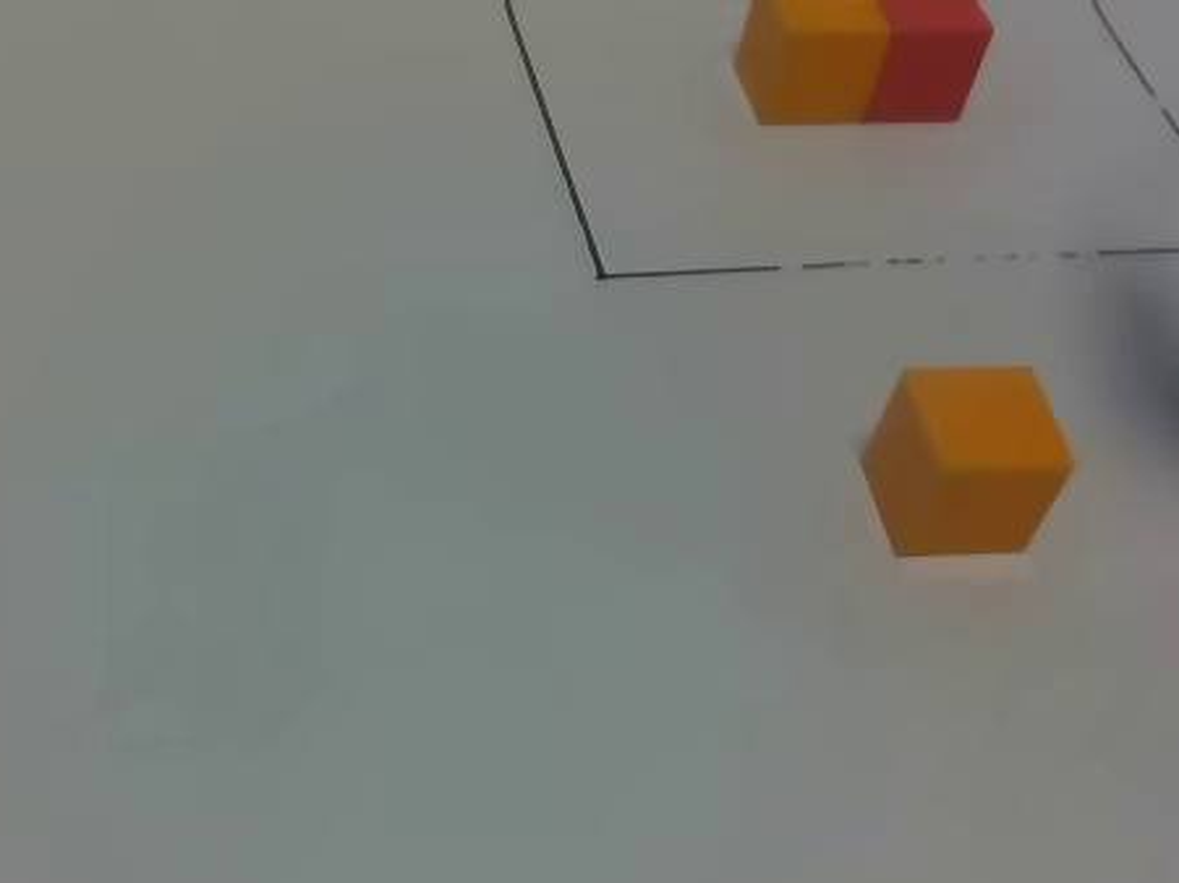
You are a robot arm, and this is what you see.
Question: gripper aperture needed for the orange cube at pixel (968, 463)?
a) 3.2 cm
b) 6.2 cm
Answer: b

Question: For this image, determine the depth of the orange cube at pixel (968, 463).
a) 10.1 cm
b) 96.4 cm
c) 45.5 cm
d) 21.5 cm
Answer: c

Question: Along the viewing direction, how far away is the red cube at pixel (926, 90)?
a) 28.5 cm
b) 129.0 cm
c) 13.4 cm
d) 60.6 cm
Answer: d

